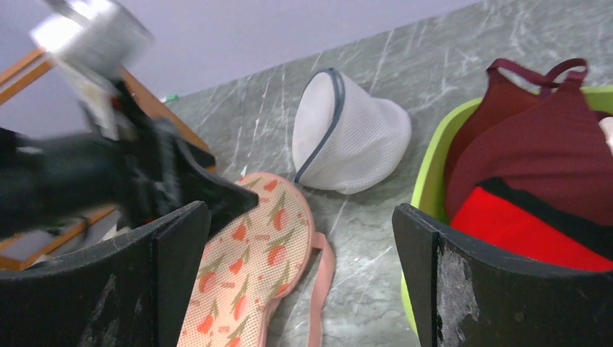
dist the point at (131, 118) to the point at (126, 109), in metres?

0.007 m.

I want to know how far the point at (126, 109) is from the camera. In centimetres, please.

19.9 cm.

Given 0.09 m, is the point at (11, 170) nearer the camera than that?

No.

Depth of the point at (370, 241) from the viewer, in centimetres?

39.3 cm.

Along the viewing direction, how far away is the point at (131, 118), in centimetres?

19.7 cm.

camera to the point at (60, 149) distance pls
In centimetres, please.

19.4 cm.

